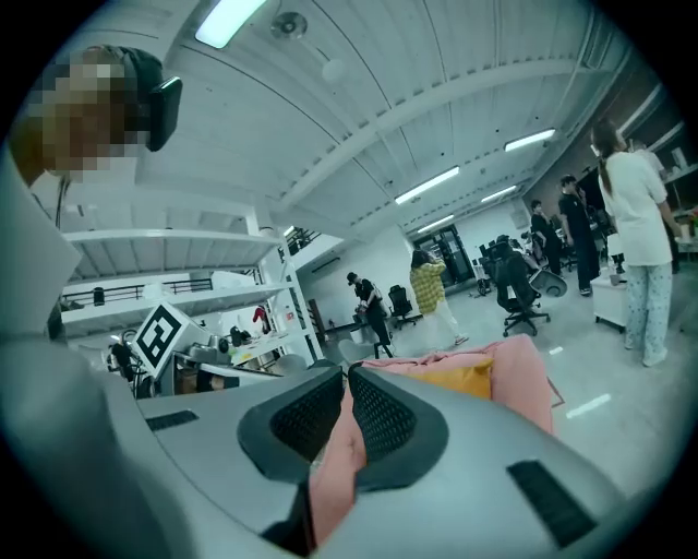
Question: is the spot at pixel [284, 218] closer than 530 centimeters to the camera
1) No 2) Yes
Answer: 2

